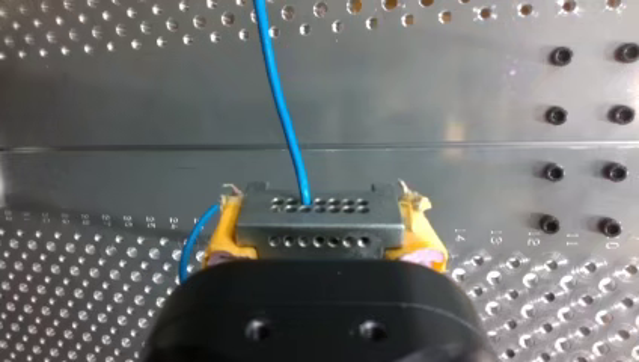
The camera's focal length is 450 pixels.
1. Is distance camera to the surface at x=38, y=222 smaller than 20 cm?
no
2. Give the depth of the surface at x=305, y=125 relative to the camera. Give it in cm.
about 28.4 cm
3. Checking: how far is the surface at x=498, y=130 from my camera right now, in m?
about 0.252 m
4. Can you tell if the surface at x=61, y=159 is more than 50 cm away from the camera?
no
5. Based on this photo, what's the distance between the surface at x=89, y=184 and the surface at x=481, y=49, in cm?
about 29.1 cm
